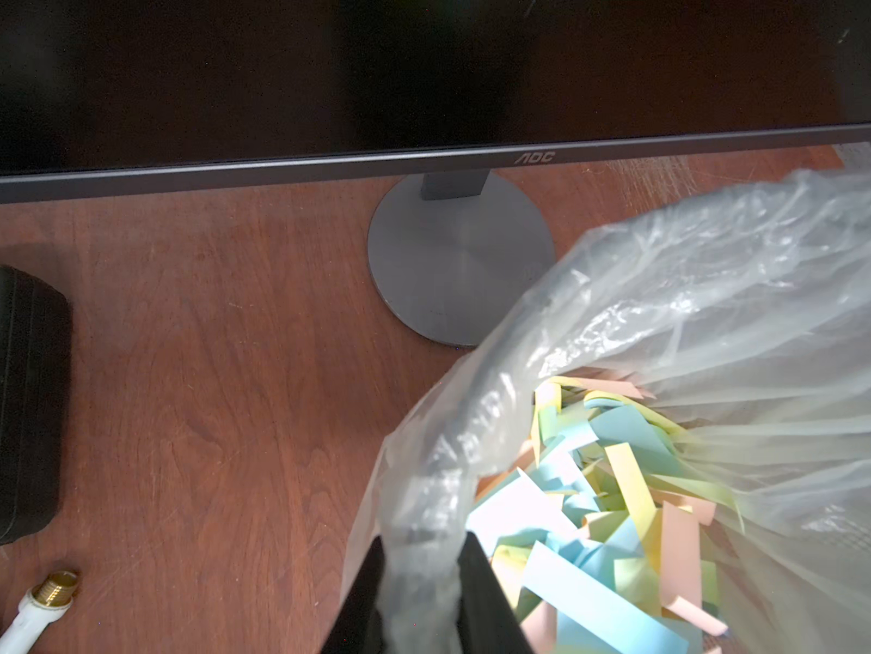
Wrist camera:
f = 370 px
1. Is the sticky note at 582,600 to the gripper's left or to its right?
Confirmed: right.
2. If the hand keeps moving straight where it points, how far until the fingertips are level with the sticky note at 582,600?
The sticky note at 582,600 is 36 mm ahead.
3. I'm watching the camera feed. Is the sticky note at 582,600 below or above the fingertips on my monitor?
The sticky note at 582,600 appears below the fingertips in the camera image.
